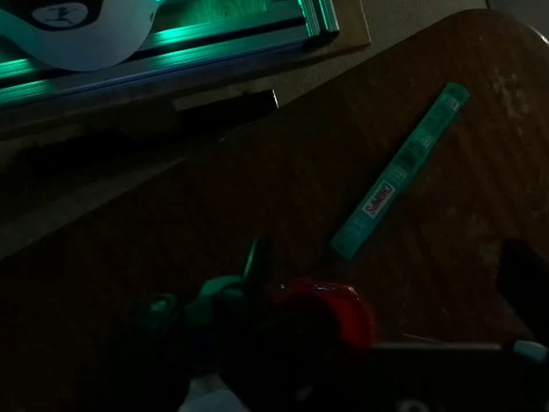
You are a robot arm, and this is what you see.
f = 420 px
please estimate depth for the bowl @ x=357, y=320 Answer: Roughly 18.0 inches from the viewpoint.
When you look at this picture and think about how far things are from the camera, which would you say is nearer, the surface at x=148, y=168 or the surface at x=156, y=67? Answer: That's the surface at x=156, y=67.
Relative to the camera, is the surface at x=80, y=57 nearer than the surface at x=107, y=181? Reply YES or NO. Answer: YES
